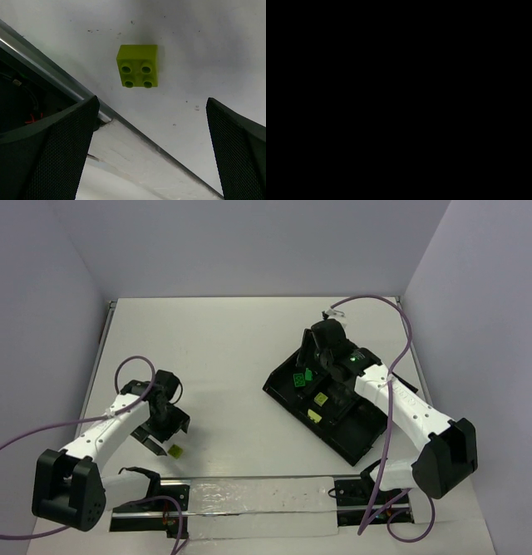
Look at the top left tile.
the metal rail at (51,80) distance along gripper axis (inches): 1.6
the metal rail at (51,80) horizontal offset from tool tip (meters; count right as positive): -0.102
